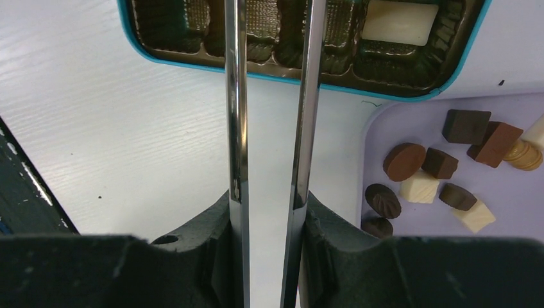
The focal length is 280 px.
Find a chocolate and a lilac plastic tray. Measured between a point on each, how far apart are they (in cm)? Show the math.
Chocolate: at (405, 158), depth ~ 22.6 cm
Lilac plastic tray: at (509, 187), depth ~ 25.3 cm
Offset in the image plane ~ 11.2 cm
Depth offset = 25.3 - 22.6 = 2.7 cm
Total distance = sqrt(offset in the image plane**2 + depth offset**2) = sqrt(11.2**2 + 2.7**2) = 11.5 cm
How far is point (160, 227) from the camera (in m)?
0.276
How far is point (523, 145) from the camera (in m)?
0.225
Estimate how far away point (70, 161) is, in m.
0.252
